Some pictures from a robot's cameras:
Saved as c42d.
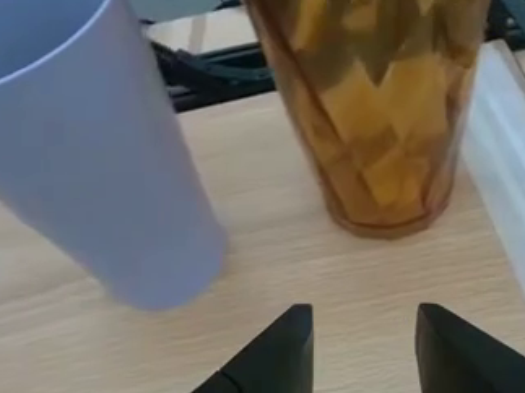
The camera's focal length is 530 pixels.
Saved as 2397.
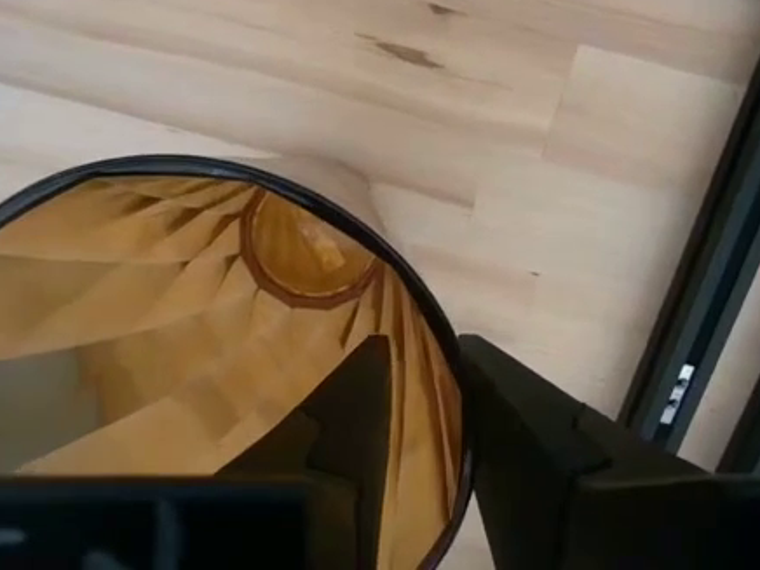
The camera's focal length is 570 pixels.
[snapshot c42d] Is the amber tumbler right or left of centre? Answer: Right.
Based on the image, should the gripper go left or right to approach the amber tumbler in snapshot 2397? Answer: Left.
